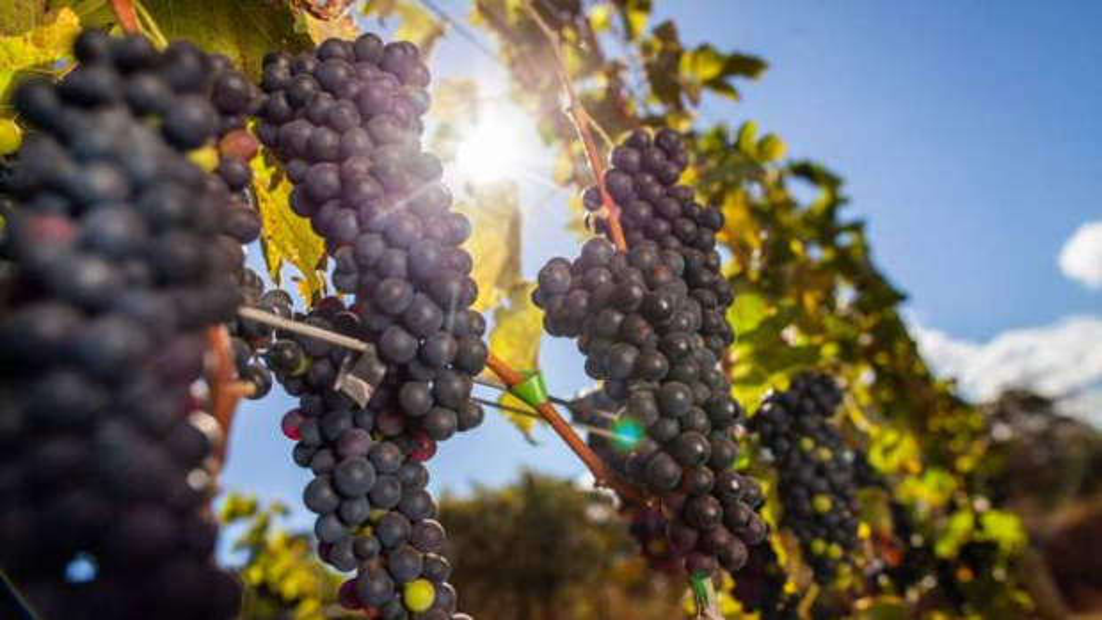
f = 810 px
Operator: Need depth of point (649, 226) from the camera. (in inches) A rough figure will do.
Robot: About 15 in
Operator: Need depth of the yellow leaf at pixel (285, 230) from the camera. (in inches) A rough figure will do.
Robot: About 14 in
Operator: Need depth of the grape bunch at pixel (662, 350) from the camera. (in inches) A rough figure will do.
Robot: About 12 in
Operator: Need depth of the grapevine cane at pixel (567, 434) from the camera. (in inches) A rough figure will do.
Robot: About 12 in
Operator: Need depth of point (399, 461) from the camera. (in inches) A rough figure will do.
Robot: About 11 in
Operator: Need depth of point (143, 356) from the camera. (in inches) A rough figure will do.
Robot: About 7 in
